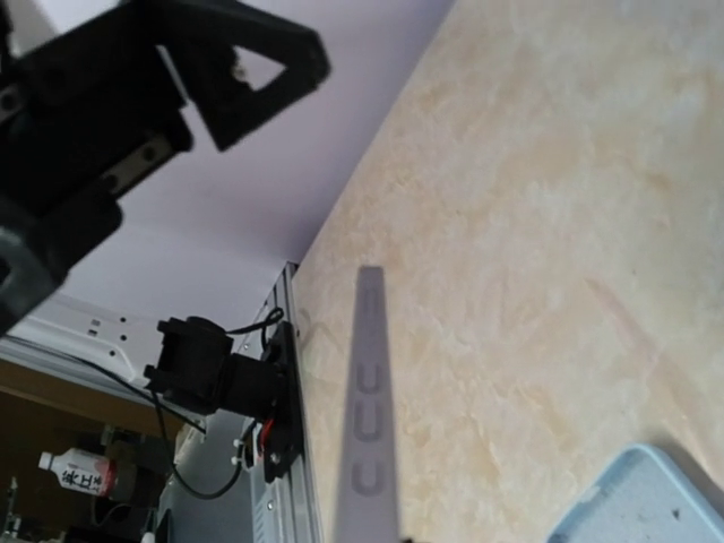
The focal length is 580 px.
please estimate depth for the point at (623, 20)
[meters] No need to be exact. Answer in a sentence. The point at (623, 20) is at a depth of 0.33m.
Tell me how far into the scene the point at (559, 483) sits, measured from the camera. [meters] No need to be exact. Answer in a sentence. The point at (559, 483) is at a depth of 0.26m.
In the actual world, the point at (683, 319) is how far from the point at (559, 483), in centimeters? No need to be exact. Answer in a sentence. As the crow flies, the point at (683, 319) to the point at (559, 483) is 10cm.
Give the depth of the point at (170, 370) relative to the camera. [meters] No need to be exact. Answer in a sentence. Measured from the camera, the point at (170, 370) is 0.55m away.
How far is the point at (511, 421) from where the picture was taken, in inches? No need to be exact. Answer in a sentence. Relative to the camera, the point at (511, 421) sits at a depth of 12in.
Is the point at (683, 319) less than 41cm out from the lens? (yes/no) Yes
